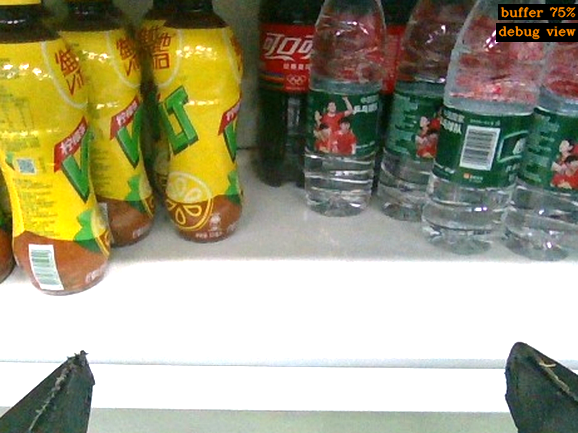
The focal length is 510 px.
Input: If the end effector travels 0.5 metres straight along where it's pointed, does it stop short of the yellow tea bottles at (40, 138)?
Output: nope
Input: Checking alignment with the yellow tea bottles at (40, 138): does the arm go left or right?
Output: left
